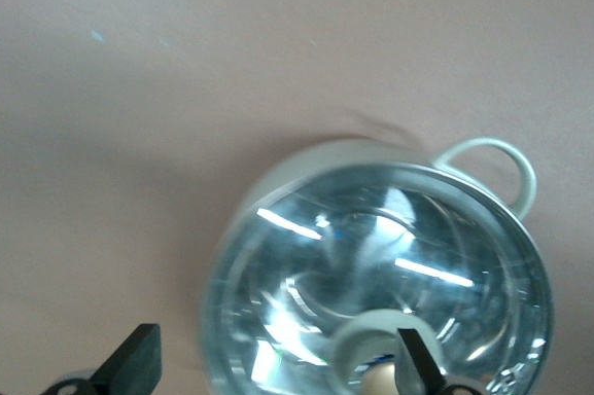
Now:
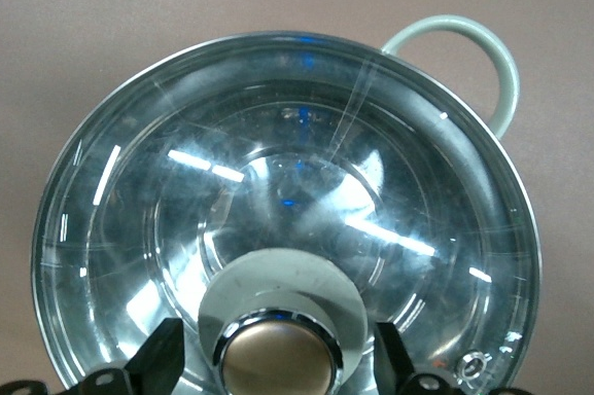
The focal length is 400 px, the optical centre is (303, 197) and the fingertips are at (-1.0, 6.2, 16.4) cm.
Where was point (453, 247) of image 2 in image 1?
[485, 279]
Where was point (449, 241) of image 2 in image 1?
[481, 273]
